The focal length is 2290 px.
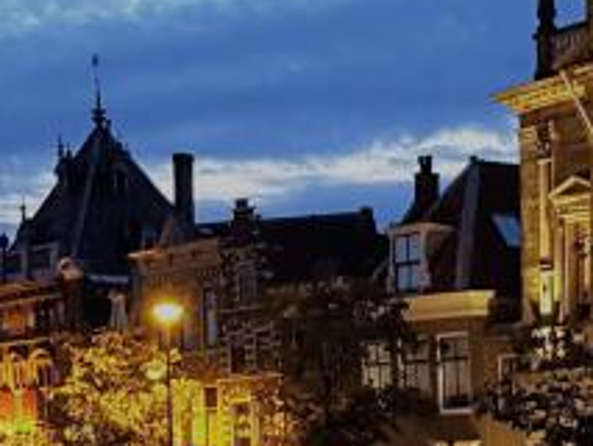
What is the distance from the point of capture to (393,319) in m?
47.0

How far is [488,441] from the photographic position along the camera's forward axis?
61.9 meters

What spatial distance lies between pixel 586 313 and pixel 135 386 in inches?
507

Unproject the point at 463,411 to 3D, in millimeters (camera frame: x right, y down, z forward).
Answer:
(4578, 5153, 62832)

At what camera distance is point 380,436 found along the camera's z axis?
153ft

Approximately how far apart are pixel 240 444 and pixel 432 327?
10121 millimetres

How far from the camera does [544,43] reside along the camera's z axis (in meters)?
59.9

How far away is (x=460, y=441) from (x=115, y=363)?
31.7 ft

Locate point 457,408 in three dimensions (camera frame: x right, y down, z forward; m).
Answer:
(4.44, 5.09, 63.05)

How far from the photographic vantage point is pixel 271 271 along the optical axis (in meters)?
72.6

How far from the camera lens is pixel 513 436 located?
6093 cm

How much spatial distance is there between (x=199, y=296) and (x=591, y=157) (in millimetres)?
21228

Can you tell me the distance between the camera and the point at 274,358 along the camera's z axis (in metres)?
54.4

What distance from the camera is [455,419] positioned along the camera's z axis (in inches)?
2479

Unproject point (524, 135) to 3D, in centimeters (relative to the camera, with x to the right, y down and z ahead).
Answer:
(593, -227, 5981)

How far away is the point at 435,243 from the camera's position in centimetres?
6589
